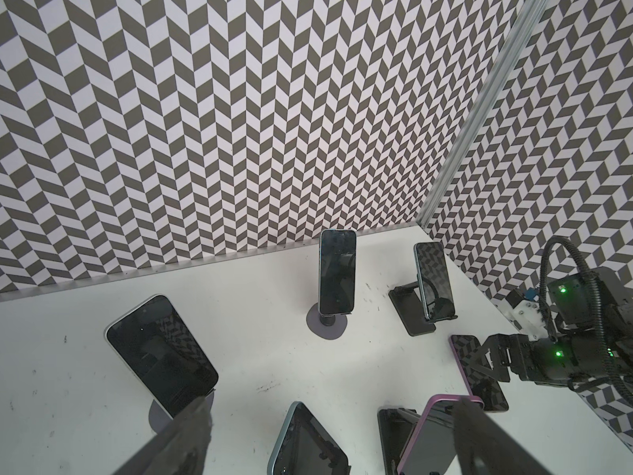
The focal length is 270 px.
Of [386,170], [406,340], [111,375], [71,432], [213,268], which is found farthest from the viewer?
[386,170]

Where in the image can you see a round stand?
[156, 413]

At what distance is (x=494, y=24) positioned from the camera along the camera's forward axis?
57.9 cm

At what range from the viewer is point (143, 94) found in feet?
1.339

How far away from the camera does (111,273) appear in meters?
0.555

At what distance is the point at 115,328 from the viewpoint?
289mm

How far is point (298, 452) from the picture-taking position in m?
0.263

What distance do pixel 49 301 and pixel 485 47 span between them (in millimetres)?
975

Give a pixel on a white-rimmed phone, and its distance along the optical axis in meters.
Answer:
[160, 353], 0.319 meters

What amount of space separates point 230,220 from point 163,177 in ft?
0.495

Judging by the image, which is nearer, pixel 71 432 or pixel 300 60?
pixel 71 432

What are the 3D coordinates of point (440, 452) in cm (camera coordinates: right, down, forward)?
(16.4, 26.7, 32.5)

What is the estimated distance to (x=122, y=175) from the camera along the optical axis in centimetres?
46.1

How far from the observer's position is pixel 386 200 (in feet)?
2.584

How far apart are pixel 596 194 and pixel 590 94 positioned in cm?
18.6

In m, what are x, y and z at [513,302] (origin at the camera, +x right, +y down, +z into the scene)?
(0.347, 0.106, 0.447)

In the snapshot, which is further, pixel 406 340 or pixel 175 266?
pixel 175 266

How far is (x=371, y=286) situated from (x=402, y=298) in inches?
2.99

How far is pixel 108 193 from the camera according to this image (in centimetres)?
46.9

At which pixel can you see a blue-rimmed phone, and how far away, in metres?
[304,440], 0.275 metres
